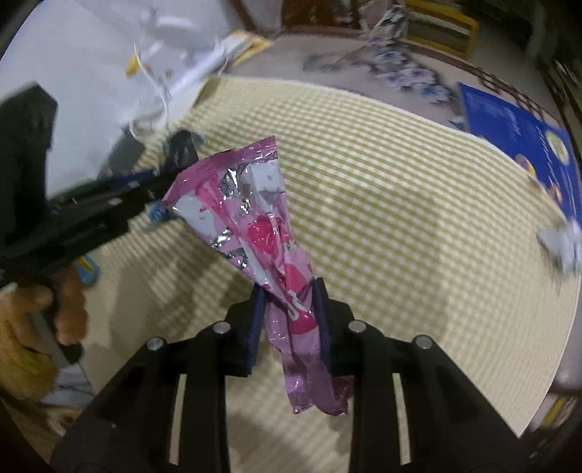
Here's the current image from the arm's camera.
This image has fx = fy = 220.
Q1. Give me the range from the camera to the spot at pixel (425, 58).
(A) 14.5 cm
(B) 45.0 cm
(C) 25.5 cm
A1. C

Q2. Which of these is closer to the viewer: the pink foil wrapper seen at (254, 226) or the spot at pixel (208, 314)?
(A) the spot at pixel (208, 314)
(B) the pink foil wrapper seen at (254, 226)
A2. B

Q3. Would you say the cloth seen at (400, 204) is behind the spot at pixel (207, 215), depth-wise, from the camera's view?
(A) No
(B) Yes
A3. B

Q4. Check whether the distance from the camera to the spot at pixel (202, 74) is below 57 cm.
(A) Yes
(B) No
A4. A

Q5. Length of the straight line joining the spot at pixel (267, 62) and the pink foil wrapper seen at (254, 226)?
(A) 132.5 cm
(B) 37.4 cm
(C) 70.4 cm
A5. B

